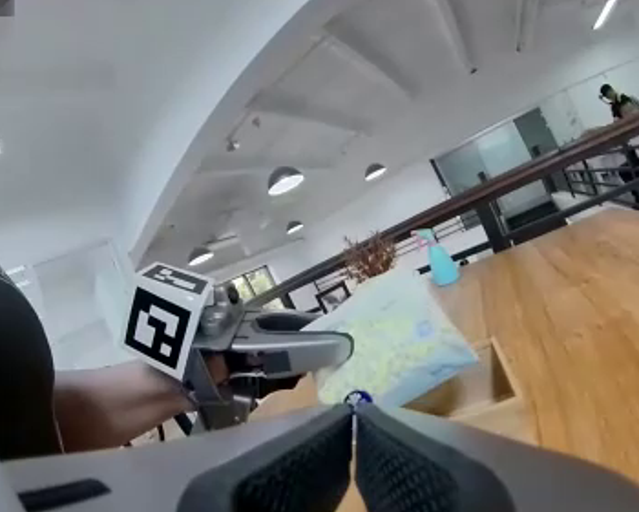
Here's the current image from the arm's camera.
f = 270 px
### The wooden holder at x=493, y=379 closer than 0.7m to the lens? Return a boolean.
True

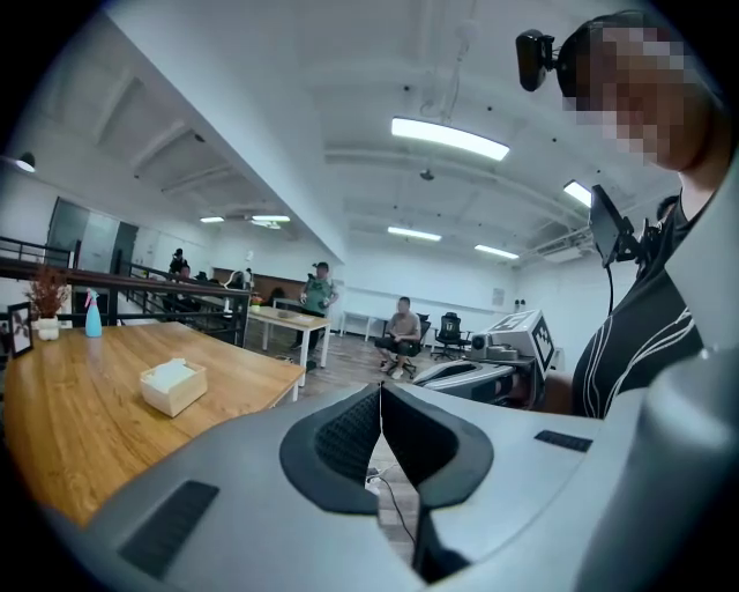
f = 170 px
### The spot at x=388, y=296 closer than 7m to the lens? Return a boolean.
True

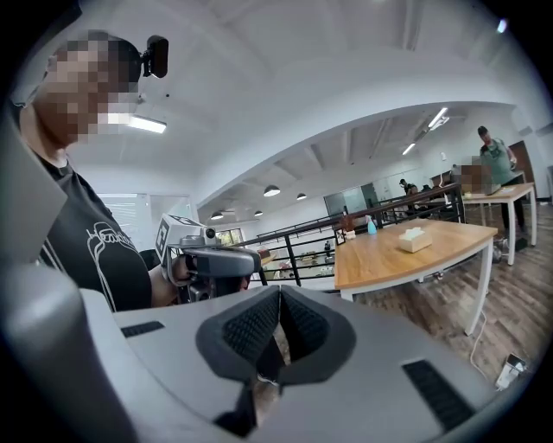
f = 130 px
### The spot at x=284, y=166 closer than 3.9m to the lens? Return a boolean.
False

